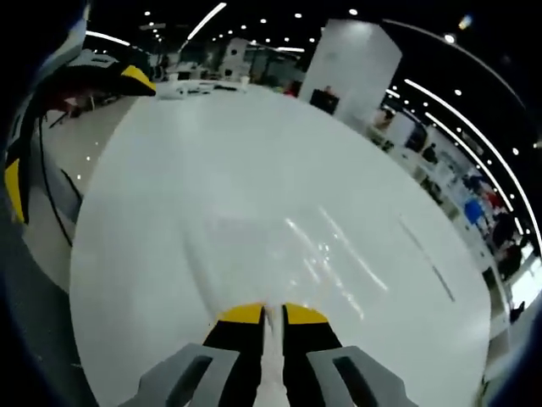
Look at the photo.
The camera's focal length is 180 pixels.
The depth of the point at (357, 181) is 40.9 cm.
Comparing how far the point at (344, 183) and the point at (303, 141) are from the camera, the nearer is the point at (344, 183).
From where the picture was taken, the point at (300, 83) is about 247.9 cm away.
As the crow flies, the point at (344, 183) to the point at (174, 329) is 39.2 cm.
